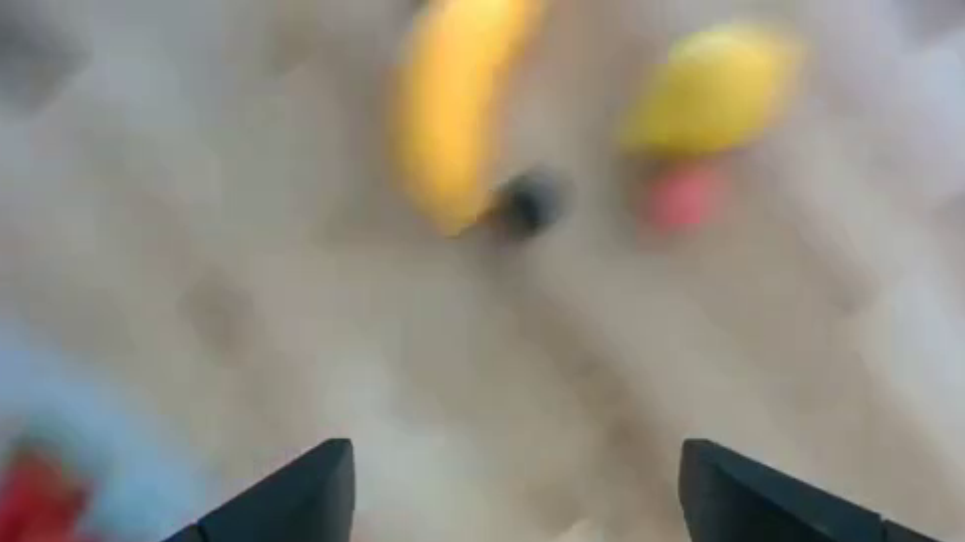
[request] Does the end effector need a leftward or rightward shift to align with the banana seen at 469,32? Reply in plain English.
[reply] To grasp the banana seen at 469,32, the jaws have to slide left.
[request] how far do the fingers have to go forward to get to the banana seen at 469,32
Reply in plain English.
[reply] Measured along the approach axis, the fingertips are short of the banana seen at 469,32 by 0.165 m.
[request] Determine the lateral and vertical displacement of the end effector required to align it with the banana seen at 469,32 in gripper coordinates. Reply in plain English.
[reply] To center the banana seen at 469,32 on the tool axis, the gripper moves 0.013 m to the left and 0.083 m up.
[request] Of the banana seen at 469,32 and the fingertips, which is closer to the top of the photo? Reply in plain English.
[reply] The banana seen at 469,32 is nearer the top of the photo than the fingertips.
